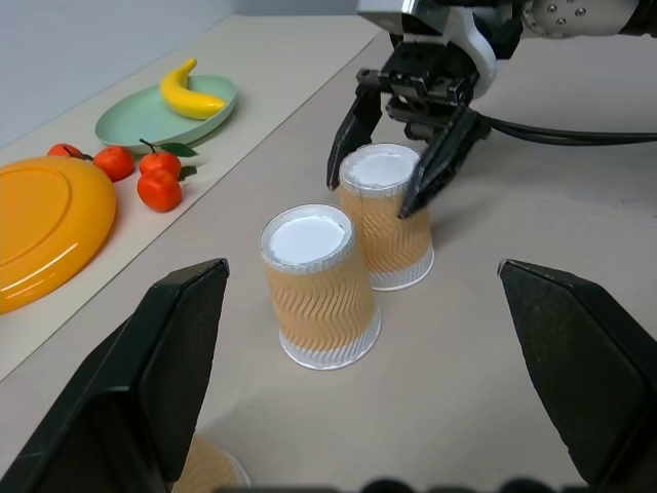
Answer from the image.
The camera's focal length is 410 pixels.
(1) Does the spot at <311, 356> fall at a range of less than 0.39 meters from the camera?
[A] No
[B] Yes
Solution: B
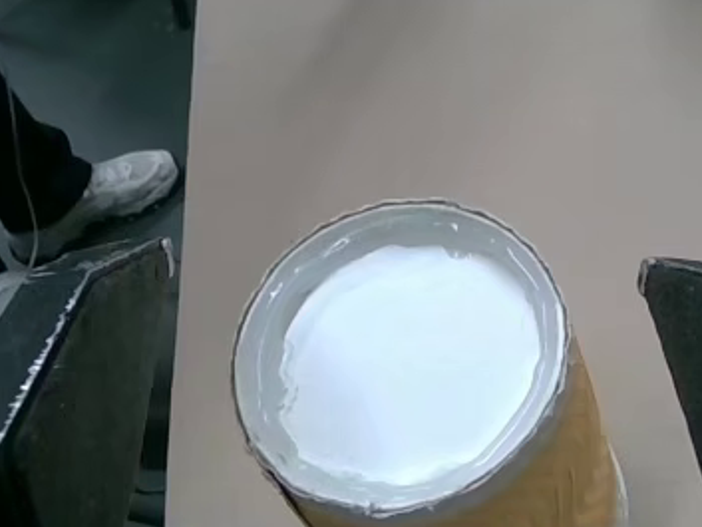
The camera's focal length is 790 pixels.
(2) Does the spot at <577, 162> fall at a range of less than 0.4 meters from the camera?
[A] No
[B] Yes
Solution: B
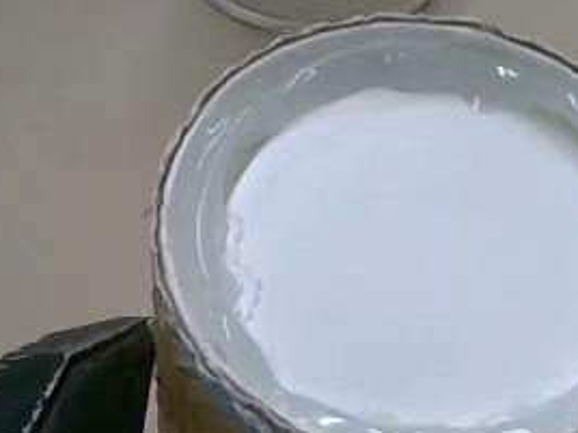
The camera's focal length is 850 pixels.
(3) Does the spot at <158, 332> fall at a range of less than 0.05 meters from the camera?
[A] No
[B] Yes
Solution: A
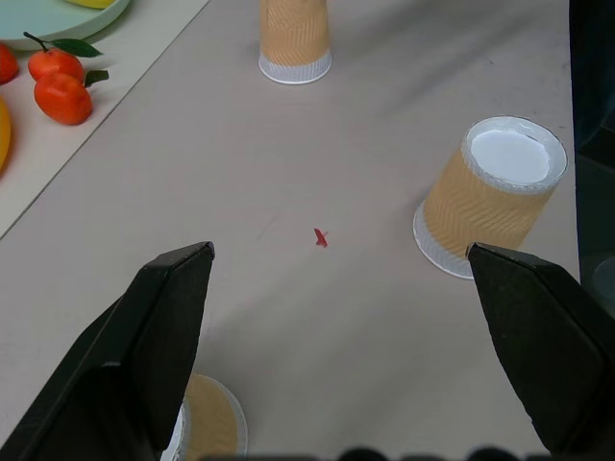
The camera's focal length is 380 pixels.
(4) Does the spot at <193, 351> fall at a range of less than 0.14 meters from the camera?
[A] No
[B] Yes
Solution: B
